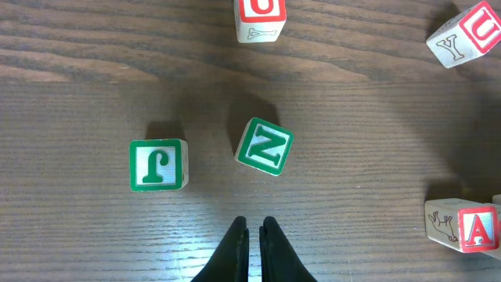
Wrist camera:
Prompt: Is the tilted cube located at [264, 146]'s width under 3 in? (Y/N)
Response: Y

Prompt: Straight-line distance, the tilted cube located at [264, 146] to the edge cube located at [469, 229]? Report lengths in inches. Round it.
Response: approx. 6 in

